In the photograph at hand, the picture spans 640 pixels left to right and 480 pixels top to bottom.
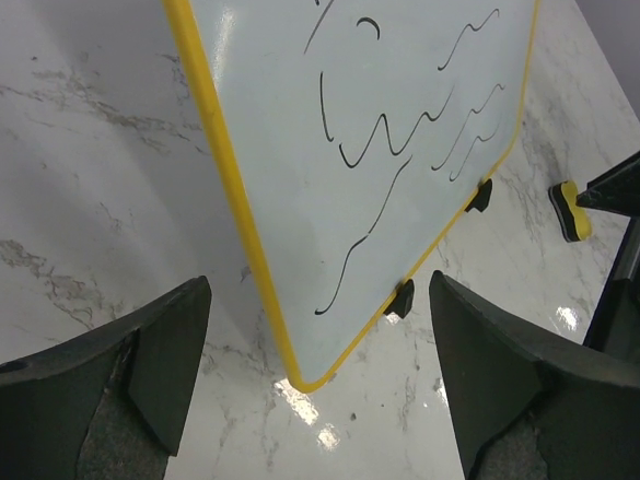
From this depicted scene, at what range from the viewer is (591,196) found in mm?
460

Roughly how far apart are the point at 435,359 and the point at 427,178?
0.504 ft

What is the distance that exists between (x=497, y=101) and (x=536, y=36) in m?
0.32

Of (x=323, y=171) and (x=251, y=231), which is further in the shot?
(x=323, y=171)

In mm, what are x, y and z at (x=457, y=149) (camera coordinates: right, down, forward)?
(102, -67, 315)

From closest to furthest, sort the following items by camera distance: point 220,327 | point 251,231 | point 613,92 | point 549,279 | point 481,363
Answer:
point 481,363
point 251,231
point 220,327
point 549,279
point 613,92

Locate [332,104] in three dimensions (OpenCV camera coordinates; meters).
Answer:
(0.005, -0.058, 0.182)

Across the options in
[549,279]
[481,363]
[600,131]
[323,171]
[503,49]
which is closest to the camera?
[481,363]

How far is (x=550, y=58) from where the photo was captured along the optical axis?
0.59 meters

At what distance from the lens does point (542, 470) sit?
74mm

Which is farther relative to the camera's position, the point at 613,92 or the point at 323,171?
the point at 613,92

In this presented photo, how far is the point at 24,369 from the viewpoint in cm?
7.5

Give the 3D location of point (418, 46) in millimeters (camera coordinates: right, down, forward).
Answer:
(52, -103, 224)

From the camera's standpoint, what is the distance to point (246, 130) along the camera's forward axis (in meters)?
0.15

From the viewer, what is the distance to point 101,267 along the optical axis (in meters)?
0.23

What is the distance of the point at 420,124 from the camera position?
0.25 m

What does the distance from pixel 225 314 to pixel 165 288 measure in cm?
3.9

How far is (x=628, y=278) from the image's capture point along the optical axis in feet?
1.88

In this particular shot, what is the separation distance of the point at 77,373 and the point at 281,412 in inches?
8.44

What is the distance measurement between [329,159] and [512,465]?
140 millimetres

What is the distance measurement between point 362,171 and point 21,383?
17.9 centimetres

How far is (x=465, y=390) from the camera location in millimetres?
112
